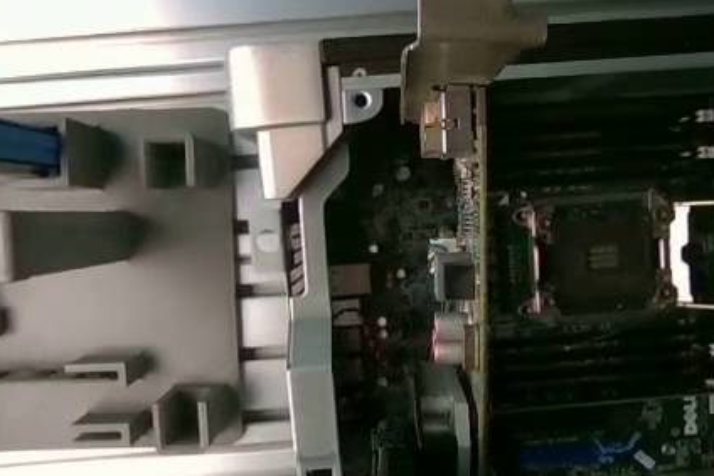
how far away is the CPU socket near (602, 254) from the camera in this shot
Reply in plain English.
The distance between the camera and the CPU socket near (602, 254) comes out to 39.3 cm.

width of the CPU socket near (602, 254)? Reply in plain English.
For the CPU socket near (602, 254), the width is 8.1 cm.

